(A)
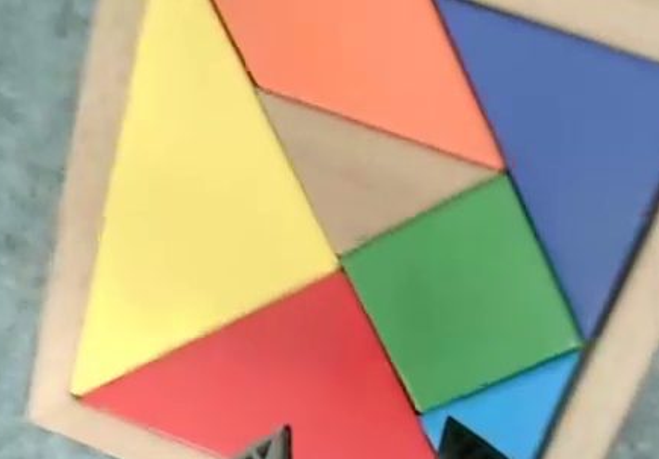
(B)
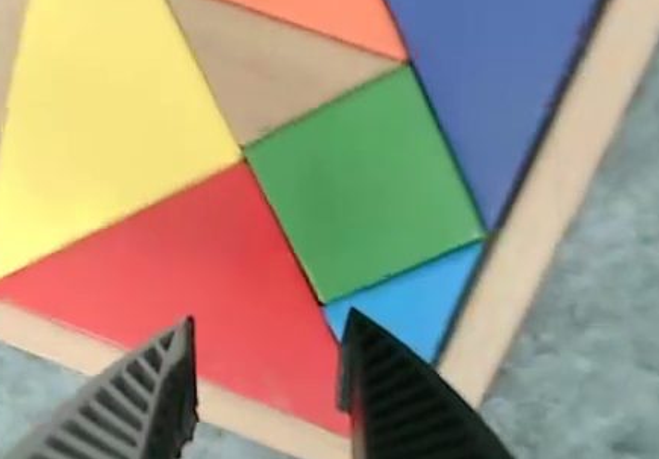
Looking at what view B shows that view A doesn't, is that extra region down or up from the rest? Down
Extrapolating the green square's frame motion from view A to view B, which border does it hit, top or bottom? Top
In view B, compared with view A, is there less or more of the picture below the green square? More
